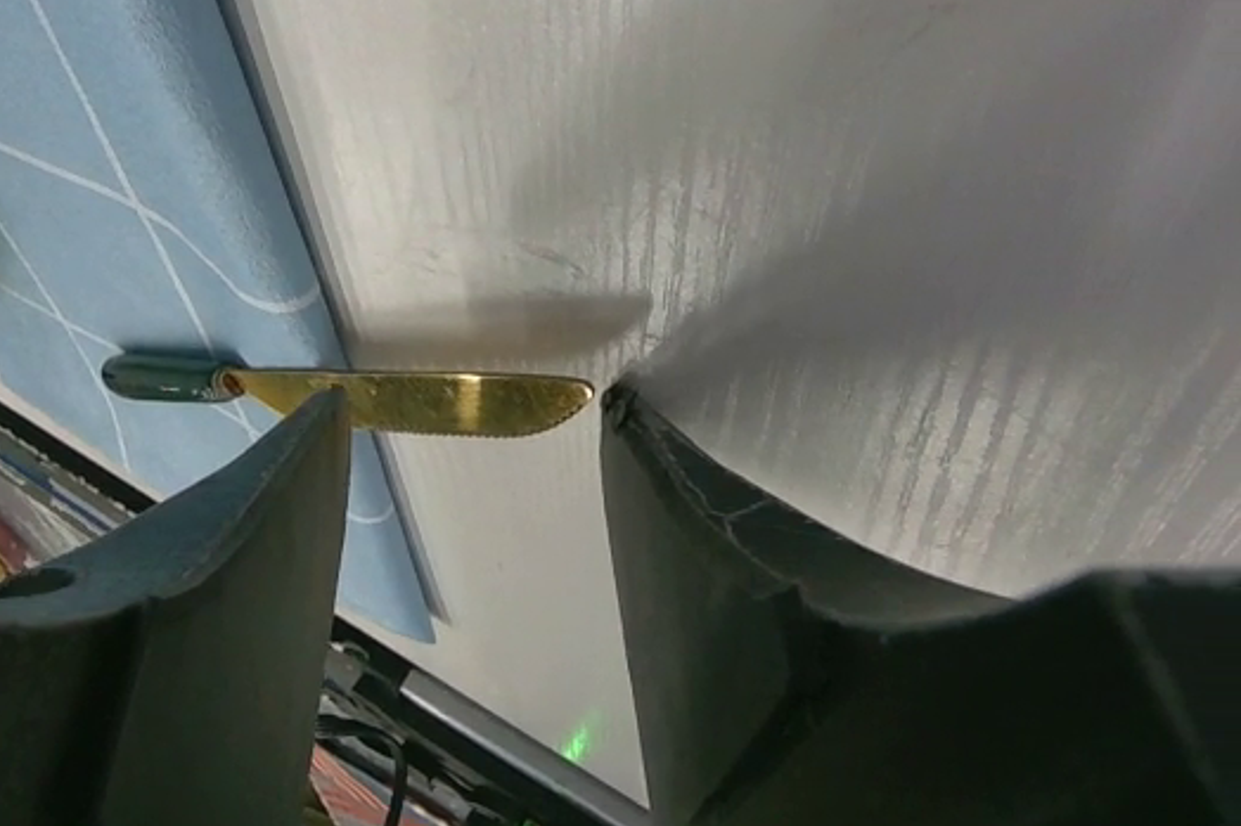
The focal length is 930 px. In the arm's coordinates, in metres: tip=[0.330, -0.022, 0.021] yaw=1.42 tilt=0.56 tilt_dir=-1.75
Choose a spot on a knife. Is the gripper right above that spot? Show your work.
Knife: at (503, 405)
Going straight down, the gripper lands at: (503, 361)
Gap right in the picture ~ 0.001 m
Gap up in the picture ~ -0.009 m
Picture right, in the arm's axes = (cos(yaw), sin(yaw)) = (cos(1.42), sin(1.42)) = (0.150, 0.989)
Picture up, in the arm's axes = (-sin(yaw), cos(yaw)) = (-0.989, 0.150)
Move = gap right * picture right + gap up * picture up = 0.001 * (0.150, 0.989) + (-0.009) * (-0.989, 0.150) = (0.009, 0.000) m
Target = tip + move = (0.330, -0.022) + (0.009, 0.000) = (0.339, -0.022) m
Length of the move = sqrt(0.009**2 + 0.000**2) = 0.009 m
Lined up (within 0.02 m)? 0.009 < 0.02, so yes
